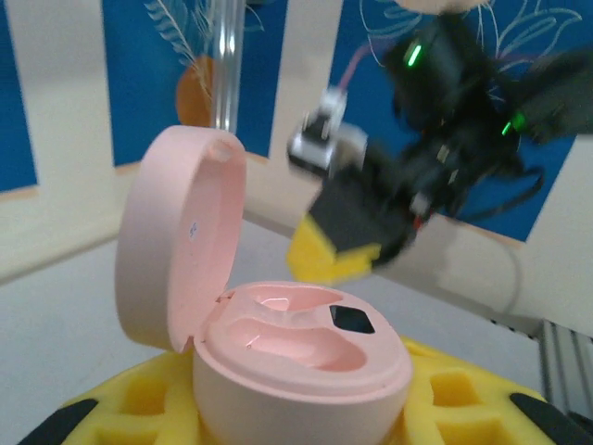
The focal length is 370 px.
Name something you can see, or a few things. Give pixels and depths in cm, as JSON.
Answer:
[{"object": "pink charging case", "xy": [296, 366], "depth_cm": 5.2}]

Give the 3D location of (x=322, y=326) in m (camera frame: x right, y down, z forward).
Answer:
(0.005, 0.019, 0.065)

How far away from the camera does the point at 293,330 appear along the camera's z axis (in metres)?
0.06

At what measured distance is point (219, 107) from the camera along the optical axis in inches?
31.83

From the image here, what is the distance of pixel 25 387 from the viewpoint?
1.265 ft

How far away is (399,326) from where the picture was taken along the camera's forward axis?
565 mm

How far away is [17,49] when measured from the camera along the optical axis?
1.506ft

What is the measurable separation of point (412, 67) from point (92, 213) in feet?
1.91

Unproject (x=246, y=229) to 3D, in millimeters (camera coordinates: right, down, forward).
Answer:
(-107, 19, 773)

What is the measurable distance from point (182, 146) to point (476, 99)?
28.0cm

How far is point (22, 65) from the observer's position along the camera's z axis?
18.48 inches

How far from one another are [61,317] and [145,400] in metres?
0.51

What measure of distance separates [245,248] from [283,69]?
37.0 centimetres

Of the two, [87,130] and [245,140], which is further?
[245,140]

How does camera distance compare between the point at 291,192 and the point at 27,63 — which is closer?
the point at 27,63

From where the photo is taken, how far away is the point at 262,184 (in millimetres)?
852

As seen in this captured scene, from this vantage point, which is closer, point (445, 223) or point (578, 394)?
point (578, 394)

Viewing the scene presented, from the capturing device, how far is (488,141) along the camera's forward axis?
269 millimetres
